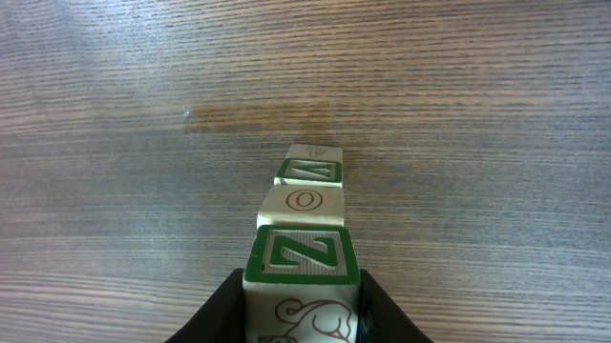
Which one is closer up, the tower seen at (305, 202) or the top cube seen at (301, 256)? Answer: top cube
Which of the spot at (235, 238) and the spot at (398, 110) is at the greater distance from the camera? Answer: spot at (235, 238)
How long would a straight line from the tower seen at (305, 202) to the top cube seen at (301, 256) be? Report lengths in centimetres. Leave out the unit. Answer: 3.3
